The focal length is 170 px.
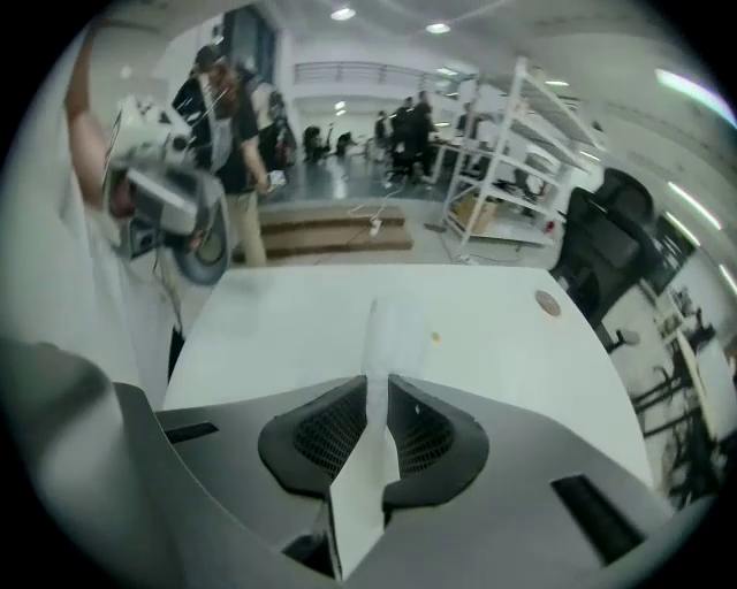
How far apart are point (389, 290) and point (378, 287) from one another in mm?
15

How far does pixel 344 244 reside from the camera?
1.577 meters

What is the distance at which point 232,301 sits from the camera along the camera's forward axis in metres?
0.188

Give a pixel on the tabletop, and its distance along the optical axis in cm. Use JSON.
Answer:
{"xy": [288, 322], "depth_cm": 17.6}

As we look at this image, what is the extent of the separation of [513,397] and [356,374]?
15.3 centimetres

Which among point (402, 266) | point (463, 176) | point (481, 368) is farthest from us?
point (463, 176)

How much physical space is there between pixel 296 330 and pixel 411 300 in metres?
0.135

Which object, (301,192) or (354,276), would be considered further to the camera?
(301,192)

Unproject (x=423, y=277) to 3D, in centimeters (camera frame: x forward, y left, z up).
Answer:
(23.6, -6.3, 2.3)

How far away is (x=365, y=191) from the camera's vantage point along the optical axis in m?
2.279

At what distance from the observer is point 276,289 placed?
8.17 inches

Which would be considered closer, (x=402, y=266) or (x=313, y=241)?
(x=402, y=266)

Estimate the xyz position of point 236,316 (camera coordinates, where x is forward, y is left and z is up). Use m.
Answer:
(0.175, 0.169, -0.027)

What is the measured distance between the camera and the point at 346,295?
0.207 meters

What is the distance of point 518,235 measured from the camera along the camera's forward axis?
1896 millimetres

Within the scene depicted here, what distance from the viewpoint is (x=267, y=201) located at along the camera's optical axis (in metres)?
2.083

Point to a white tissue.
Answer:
(379, 335)

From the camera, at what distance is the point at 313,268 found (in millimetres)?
237

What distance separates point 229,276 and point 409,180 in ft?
11.287
